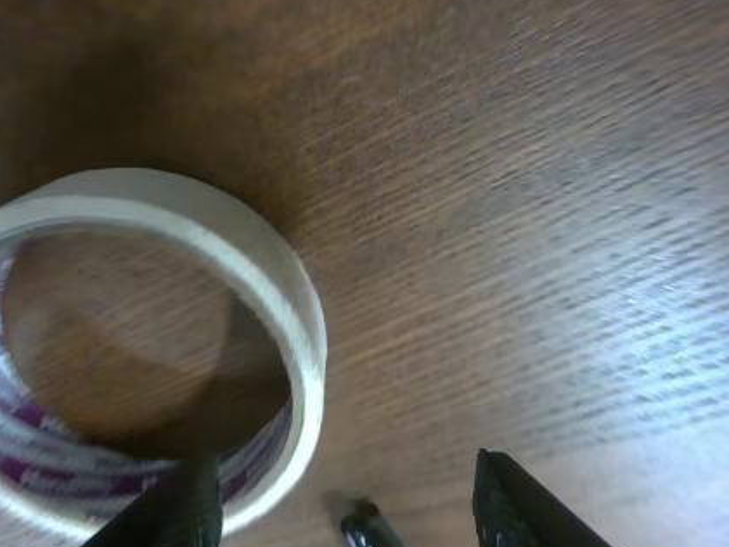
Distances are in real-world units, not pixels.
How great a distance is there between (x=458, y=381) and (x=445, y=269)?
33 mm

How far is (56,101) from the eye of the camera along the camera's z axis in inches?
4.68

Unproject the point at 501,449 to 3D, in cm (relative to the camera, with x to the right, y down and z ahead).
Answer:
(3.9, 5.0, 15.9)

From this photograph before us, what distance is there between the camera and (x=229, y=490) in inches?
5.43

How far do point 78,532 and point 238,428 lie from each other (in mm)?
45

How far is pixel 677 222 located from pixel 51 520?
167 mm

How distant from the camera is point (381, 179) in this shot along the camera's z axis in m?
0.128

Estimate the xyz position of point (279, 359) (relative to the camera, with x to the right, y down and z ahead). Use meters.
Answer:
(-0.022, 0.022, 0.145)

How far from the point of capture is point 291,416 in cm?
12.6

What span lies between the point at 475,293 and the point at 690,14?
75mm

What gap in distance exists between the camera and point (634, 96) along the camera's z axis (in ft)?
0.403

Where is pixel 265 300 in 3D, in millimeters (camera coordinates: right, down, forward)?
(-19, 5, 111)

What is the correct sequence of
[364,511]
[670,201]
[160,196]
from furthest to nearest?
1. [364,511]
2. [670,201]
3. [160,196]

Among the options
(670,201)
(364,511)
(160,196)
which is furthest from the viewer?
(364,511)

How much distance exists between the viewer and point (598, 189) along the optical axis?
5.15 inches

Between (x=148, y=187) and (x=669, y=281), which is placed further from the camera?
(x=669, y=281)

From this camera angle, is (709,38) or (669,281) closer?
(709,38)

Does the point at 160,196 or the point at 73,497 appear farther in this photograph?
the point at 73,497

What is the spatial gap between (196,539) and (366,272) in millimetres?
73

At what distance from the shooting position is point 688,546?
0.177m

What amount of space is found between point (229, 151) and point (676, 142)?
3.95 inches

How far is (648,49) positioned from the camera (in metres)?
0.119

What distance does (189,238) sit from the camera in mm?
106
